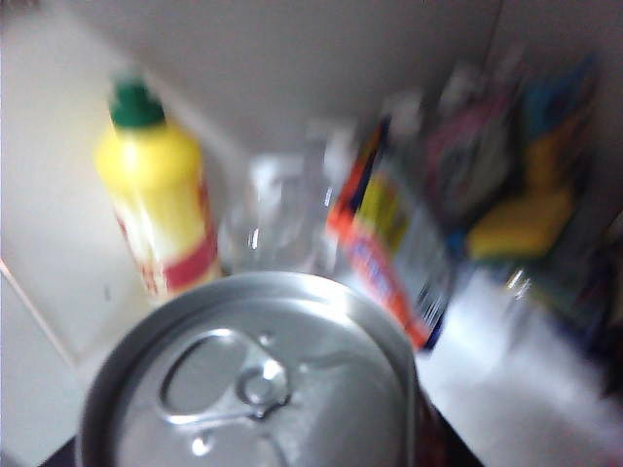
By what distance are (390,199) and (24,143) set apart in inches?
10.21

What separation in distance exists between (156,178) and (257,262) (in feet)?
0.460

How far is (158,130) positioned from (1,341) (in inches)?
7.87

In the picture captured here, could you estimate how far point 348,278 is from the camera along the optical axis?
44.6cm

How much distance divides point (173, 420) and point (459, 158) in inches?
17.21

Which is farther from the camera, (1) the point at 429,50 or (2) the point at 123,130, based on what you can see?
(1) the point at 429,50

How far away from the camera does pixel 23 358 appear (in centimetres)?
34.0

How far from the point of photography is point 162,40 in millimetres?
282

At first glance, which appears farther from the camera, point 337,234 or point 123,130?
point 337,234

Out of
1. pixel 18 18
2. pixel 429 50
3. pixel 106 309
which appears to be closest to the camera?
pixel 18 18

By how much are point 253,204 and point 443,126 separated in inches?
9.04

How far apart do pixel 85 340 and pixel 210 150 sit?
19.3cm

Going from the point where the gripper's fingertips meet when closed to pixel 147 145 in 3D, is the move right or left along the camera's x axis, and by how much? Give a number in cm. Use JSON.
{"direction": "left", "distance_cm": 9.0}

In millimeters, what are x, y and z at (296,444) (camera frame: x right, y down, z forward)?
(-4, 38, 80)

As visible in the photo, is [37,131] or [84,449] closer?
[84,449]

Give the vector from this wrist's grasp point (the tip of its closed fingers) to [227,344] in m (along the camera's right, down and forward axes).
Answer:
(-0.011, -0.012, 0.002)

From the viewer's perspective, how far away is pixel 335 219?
0.350 m

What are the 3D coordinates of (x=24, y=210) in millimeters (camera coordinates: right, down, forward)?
(-184, -14, 280)

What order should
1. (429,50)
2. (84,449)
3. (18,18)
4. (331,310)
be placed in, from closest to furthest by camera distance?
1. (84,449)
2. (331,310)
3. (18,18)
4. (429,50)

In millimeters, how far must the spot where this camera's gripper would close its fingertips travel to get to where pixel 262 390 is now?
9

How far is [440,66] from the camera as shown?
0.549 meters

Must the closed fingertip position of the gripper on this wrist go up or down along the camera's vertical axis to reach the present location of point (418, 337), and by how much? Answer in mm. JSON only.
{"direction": "down", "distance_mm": 57}

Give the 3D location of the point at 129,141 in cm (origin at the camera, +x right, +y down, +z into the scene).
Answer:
(-10.8, -5.2, 25.7)

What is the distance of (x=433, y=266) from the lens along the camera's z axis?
1.339ft

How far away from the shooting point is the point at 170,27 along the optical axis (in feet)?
0.926

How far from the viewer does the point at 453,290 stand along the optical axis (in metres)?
0.444

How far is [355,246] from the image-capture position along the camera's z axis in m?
0.354
